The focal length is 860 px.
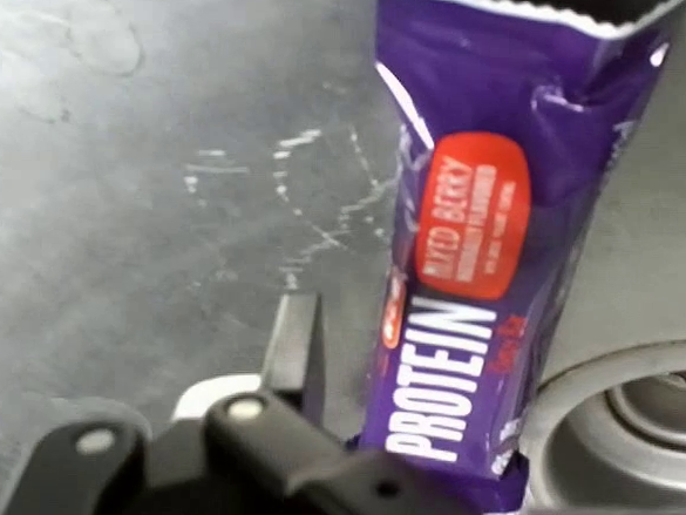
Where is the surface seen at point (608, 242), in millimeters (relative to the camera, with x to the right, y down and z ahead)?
(55, -3, 176)

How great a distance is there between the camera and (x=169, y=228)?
0.655 feet

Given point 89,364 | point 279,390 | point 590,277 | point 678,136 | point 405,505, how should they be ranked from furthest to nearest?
point 89,364 > point 590,277 > point 678,136 > point 279,390 > point 405,505

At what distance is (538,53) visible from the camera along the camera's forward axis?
0.433 ft

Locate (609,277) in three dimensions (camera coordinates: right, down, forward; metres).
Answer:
(0.058, 0.004, 0.183)

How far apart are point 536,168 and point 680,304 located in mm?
60

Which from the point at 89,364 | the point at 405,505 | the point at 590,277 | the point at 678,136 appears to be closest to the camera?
the point at 405,505

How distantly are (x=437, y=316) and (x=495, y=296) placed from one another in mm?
14

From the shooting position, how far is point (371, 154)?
17.4 centimetres

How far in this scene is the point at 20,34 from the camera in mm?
172

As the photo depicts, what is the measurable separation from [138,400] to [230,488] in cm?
14.4

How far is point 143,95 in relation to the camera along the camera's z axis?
0.176 meters

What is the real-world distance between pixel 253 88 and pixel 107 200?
0.165ft

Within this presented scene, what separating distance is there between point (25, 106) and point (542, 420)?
14.7 centimetres

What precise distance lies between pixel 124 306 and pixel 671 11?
0.490ft

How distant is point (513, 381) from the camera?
18.6cm

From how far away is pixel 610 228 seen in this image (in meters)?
0.174

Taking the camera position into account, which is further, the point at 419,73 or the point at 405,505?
the point at 419,73

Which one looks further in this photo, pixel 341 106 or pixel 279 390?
pixel 341 106

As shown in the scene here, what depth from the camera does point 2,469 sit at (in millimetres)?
267

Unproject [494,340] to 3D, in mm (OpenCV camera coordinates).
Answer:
(31, 17, 176)

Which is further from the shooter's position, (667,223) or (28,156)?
(28,156)

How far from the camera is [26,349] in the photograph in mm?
240
